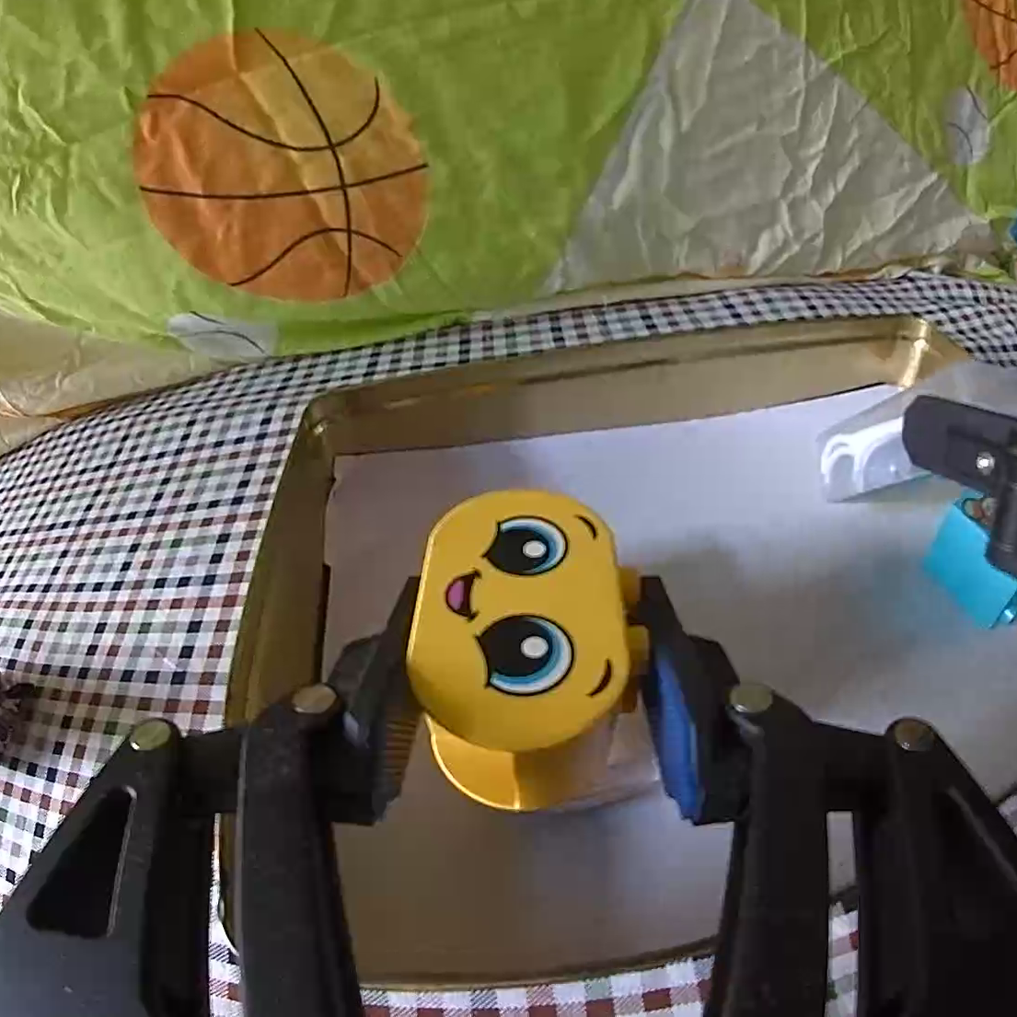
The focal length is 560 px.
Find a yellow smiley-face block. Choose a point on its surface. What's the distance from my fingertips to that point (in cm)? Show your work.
Where the fingertips would meet: pixel (530, 596), depth ≈ 13.1 cm
Yellow smiley-face block: pixel (520, 645), depth ≈ 9.2 cm
Forward = object depth - fingertip depth = 9.2 - 13.1 = -3.9 cm
Right of the fingertips ≈ -0.2 cm
Down from the fingertips ≈ -0.1 cm
Total distance = sqrt(forward^2 + right^2 + down^2) = sqrt((-3.9)^2 + (-0.2)^2 + (-0.1)^2) = 3.9 cm
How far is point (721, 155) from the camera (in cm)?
28.4
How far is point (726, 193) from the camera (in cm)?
30.1
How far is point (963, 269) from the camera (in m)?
0.362
